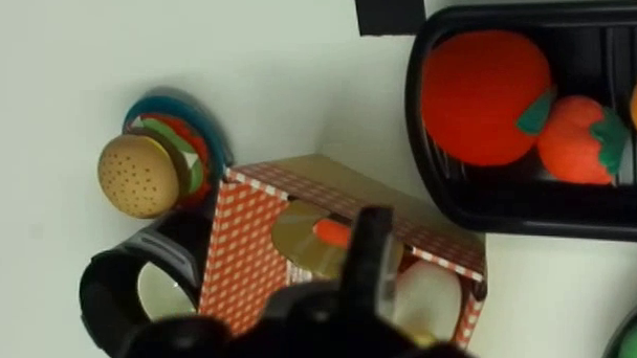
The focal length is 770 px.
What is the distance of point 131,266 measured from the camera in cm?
64.1

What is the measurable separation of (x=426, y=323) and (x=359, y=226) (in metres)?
0.31

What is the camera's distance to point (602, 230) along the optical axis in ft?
1.55

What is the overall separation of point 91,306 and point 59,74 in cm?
18.9

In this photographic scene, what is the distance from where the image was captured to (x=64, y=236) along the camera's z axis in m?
0.75

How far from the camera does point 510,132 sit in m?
0.44

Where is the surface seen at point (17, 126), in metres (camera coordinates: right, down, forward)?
(-0.255, -0.047, 0.715)

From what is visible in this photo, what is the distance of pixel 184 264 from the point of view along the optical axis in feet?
1.92

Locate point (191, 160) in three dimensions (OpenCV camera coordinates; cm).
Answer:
(-9.3, -1.4, 60.1)

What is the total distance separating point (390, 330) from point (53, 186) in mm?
660

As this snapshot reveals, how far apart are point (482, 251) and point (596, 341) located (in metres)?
0.13

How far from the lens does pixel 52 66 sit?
2.191ft

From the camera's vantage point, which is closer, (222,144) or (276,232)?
(276,232)

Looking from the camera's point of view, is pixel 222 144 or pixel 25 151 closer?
pixel 222 144

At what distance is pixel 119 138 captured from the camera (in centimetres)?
59.2

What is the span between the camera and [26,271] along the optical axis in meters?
0.80

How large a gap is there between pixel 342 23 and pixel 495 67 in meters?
0.13

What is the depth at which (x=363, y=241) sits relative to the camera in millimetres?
140

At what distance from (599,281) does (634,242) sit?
41 mm

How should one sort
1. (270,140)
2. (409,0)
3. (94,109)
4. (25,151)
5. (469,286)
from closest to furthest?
1. (469,286)
2. (409,0)
3. (270,140)
4. (94,109)
5. (25,151)

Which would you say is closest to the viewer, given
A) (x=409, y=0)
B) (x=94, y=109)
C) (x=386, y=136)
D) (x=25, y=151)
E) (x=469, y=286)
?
(x=469, y=286)

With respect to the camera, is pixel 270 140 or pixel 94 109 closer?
pixel 270 140

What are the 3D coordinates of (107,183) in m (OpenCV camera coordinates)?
(-0.152, 0.002, 0.601)
